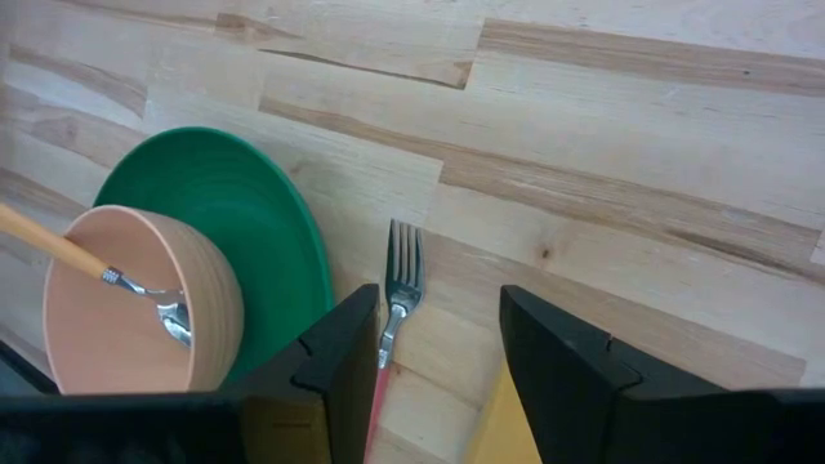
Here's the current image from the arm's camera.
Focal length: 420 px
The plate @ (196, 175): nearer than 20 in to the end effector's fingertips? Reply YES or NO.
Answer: YES
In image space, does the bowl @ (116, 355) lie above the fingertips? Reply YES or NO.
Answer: NO
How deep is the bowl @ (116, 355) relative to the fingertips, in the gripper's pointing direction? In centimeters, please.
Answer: 17.5 cm
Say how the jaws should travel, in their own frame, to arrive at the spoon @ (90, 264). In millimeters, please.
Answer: Left 233 mm, then down 67 mm, then forward 166 mm
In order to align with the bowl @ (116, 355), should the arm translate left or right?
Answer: Left
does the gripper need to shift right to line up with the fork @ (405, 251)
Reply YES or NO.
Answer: NO
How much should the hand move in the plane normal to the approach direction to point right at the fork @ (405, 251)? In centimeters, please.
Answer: Left 1.4 cm, then down 5.1 cm
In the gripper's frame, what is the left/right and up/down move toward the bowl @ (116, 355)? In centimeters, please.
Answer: Left 24.1 cm, then down 14.8 cm
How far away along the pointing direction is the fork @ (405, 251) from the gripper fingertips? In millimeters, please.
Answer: 152 mm
